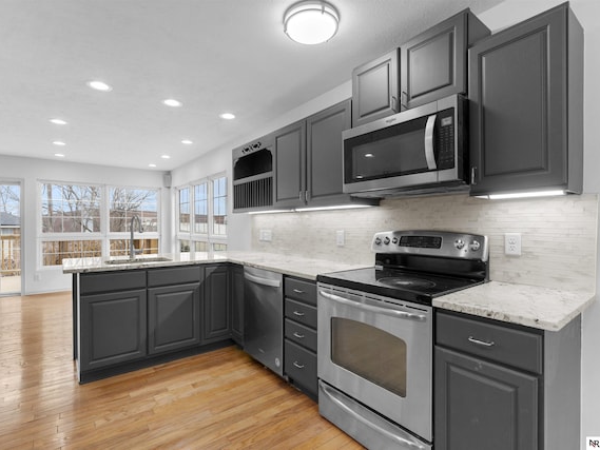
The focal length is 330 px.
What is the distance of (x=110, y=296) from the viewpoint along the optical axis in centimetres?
258

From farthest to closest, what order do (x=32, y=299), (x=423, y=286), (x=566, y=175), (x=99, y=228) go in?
(x=99, y=228)
(x=32, y=299)
(x=423, y=286)
(x=566, y=175)

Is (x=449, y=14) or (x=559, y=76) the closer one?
(x=559, y=76)

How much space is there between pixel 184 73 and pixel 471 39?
2.08 meters

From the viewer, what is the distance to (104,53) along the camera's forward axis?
2.33 metres

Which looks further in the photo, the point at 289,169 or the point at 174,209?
the point at 174,209

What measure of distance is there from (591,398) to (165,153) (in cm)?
569

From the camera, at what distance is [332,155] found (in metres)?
2.49

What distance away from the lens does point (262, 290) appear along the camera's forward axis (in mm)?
2711

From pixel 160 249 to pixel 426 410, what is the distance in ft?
22.1

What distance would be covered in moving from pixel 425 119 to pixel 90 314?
2.70 meters

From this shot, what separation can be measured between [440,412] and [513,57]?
164cm

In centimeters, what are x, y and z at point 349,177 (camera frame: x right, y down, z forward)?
(33, -32, 221)

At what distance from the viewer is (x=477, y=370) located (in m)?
1.33

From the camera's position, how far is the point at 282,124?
365cm

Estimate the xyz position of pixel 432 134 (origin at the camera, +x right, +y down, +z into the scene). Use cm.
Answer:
(67, -46, 165)

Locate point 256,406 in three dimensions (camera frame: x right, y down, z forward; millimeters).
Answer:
(-289, 1211, 2191)

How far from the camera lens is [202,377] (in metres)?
2.60

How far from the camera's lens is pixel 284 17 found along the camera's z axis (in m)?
1.93

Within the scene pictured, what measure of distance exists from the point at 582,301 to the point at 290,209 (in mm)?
2128

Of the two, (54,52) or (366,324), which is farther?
(54,52)

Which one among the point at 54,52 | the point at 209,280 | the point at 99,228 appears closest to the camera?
the point at 54,52

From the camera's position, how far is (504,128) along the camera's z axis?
1527 mm
